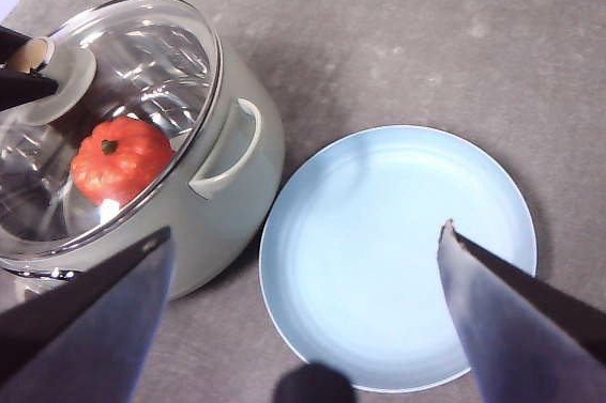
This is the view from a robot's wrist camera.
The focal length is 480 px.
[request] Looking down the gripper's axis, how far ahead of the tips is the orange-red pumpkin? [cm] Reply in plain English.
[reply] Depth-wise, along the approach, the orange-red pumpkin lies in front of the fingers by 23.1 cm.
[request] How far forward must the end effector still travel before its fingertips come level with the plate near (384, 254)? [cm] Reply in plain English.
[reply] The plate lies ahead of the gripper tips, along the gripper axis, by 19.7 cm.
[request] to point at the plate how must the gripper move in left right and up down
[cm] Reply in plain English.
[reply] In the wrist camera view, aligning the jaws with the plate takes a move of 6.0 cm to the right and 13.8 cm down.
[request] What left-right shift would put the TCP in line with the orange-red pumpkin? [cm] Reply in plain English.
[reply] I need to move sideways to line up with the orange-red pumpkin, and the move is 14.4 cm to the left.
